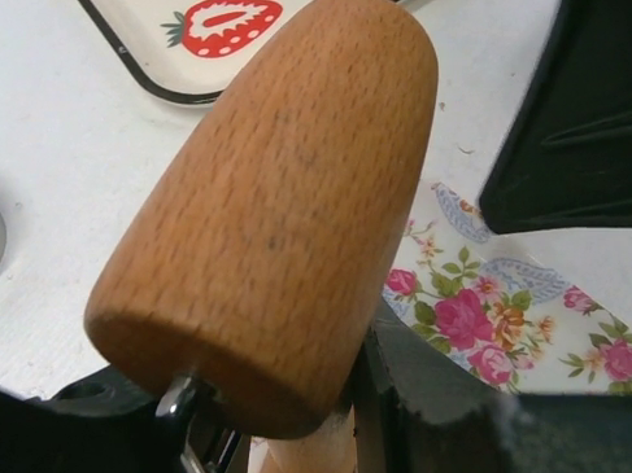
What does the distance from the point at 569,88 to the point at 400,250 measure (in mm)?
132

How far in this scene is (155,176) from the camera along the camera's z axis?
0.945ft

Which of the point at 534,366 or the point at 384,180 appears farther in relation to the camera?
the point at 534,366

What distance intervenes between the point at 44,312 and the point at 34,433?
9.78 inches

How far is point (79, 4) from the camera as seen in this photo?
1.128 feet

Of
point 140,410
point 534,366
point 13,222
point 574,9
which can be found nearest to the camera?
point 140,410

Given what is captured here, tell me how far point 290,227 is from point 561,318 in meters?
0.203

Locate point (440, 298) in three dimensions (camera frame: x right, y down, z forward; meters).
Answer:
(0.055, 0.027, 0.247)

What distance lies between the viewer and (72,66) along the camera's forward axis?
0.324 meters

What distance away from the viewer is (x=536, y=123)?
145 millimetres

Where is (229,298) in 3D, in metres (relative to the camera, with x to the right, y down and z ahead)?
(-0.010, 0.007, 0.065)

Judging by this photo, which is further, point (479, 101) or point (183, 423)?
point (479, 101)

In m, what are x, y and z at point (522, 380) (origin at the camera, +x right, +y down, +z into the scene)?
(0.085, 0.059, 0.230)

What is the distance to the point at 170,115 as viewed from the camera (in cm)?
30.3

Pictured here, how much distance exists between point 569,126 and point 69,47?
0.972 ft

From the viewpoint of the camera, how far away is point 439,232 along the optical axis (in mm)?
260

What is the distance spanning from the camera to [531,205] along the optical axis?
157mm

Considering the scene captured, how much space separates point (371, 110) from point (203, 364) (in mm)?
42

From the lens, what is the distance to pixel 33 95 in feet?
1.045

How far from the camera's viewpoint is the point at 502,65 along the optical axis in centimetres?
29.4

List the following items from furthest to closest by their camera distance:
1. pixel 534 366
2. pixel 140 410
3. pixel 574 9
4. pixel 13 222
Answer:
pixel 13 222 > pixel 534 366 > pixel 574 9 > pixel 140 410

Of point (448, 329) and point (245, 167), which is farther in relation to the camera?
point (448, 329)

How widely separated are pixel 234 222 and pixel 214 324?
0.012 metres
